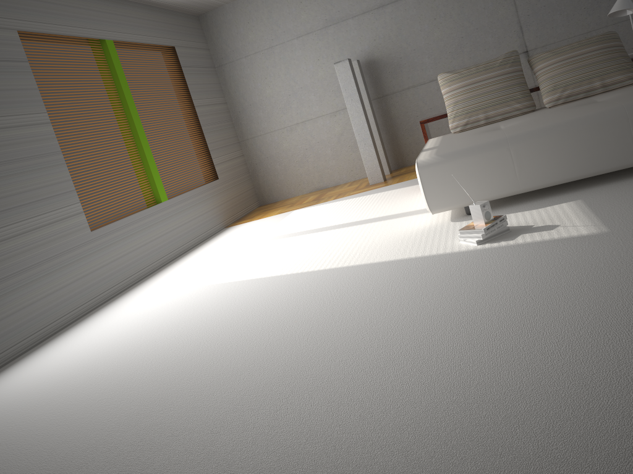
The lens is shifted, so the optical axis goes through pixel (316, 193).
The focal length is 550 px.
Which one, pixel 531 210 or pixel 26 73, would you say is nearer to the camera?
pixel 531 210

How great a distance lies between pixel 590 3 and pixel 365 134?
3352 millimetres

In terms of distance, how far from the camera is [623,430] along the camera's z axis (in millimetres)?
1444

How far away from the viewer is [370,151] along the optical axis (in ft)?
23.8

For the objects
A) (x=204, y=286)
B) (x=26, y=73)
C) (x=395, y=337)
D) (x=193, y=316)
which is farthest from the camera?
(x=26, y=73)

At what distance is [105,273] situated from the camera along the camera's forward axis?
5.19 meters

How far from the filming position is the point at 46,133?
195 inches

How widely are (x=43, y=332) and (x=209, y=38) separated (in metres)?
5.49

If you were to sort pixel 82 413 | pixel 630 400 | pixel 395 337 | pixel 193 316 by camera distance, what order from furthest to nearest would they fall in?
pixel 193 316 → pixel 82 413 → pixel 395 337 → pixel 630 400

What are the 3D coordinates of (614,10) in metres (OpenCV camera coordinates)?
(2.76, -1.70, 5.07)

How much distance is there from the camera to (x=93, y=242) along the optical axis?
16.9ft

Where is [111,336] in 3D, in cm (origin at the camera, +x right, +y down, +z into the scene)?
(-146, 102, 390)

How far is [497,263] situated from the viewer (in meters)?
2.95

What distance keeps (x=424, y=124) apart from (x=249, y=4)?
3.99 meters

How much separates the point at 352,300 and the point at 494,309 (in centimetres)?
90

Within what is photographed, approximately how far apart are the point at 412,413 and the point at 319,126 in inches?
267

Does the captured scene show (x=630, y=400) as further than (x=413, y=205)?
No

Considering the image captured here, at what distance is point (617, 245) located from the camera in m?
2.69

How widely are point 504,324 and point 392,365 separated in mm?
490

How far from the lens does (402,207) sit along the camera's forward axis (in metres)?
5.25

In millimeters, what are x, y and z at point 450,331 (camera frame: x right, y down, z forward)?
(571, 589, 2322)

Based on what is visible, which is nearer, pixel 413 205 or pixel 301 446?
pixel 301 446

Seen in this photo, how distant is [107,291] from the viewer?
16.9 ft
